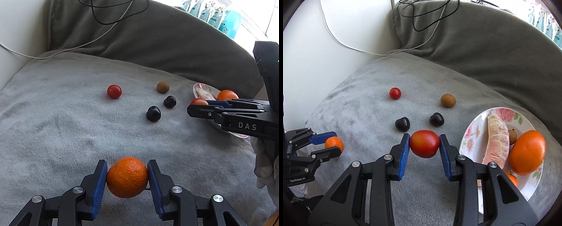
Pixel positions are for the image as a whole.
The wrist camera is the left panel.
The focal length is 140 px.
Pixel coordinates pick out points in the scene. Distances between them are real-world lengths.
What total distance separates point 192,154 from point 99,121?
0.477 feet

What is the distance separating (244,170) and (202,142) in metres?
0.113

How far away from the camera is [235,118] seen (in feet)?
0.393

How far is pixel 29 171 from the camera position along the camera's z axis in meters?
0.107

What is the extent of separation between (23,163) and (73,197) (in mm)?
107

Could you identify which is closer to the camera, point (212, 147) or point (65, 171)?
point (65, 171)

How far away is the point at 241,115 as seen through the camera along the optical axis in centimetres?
11.6

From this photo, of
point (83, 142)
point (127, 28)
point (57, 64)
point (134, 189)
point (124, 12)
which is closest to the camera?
point (134, 189)

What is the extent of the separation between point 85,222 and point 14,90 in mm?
251

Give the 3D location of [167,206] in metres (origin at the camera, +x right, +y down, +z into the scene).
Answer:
(0.017, 0.051, 0.063)

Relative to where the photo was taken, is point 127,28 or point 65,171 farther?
point 127,28

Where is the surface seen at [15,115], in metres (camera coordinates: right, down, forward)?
(-0.184, -0.003, 0.148)

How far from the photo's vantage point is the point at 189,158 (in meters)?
0.186

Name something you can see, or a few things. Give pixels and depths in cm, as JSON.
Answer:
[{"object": "small mandarin", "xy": [127, 177], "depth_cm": 9.5}]

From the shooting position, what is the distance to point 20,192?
85mm

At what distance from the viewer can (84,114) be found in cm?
19.4

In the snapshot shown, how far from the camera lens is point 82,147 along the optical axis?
153 millimetres

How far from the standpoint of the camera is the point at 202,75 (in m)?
0.431
